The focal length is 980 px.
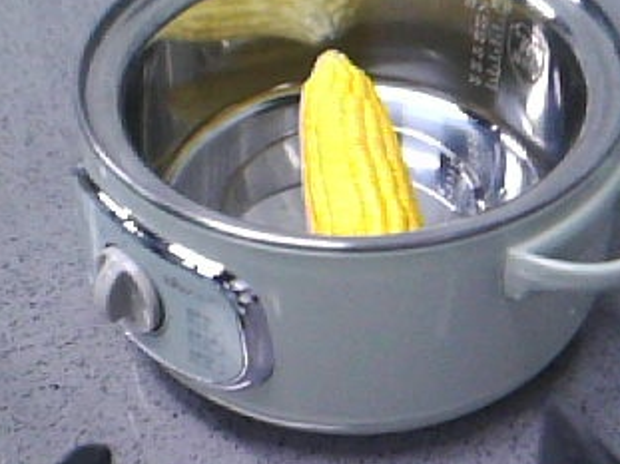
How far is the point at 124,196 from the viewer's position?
14.79 inches

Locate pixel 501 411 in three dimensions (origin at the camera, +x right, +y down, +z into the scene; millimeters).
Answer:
(88, 82, 450)

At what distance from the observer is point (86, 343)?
1.598 ft

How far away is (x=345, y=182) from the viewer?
42.9cm

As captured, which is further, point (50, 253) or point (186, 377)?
point (50, 253)

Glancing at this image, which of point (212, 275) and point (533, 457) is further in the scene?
point (533, 457)

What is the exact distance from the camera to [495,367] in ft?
1.314

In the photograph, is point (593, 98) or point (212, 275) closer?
point (212, 275)

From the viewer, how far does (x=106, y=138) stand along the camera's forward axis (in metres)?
0.391

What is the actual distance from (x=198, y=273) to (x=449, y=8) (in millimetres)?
214

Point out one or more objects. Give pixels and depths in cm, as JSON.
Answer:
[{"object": "yellow corn", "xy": [351, 156], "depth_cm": 43.9}, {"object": "pot", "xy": [377, 323], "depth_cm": 36.3}]

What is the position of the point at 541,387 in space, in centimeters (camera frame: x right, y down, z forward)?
(10.8, 7.3, 45.9)

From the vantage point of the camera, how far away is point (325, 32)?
20.20 inches

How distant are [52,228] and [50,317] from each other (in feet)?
0.220

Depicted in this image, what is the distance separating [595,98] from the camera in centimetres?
40.4

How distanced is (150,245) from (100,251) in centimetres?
4.0

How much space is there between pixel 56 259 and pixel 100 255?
0.458 ft

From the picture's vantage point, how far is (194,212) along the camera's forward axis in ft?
1.172
